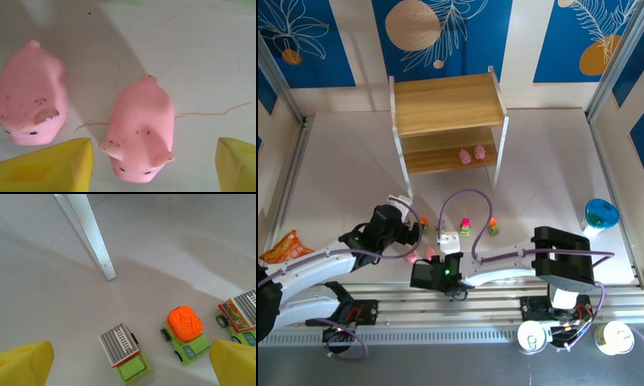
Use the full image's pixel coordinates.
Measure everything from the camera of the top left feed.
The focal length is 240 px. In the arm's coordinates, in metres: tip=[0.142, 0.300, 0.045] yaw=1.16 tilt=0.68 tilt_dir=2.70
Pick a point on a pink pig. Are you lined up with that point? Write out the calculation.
Pink pig: pixel (140, 130)
Where the gripper would land, going straight down: (155, 148)
Gap right in the picture: about -0.005 m
Gap up in the picture: about 0.007 m
Picture right, in the arm's axes = (cos(yaw), sin(yaw)) = (cos(1.16), sin(1.16)) = (0.399, 0.917)
Picture up, in the arm's axes = (-sin(yaw), cos(yaw)) = (-0.917, 0.399)
Move = gap right * picture right + gap up * picture up = -0.005 * (0.399, 0.917) + 0.007 * (-0.917, 0.399) = (-0.008, -0.002) m
Target = tip + move = (0.142, 0.300) + (-0.008, -0.002) = (0.134, 0.298) m
Length of the move = sqrt((-0.008)^2 + (-0.002)^2) = 0.008 m
Lined up (within 0.02 m)? 0.008 < 0.02, so yes
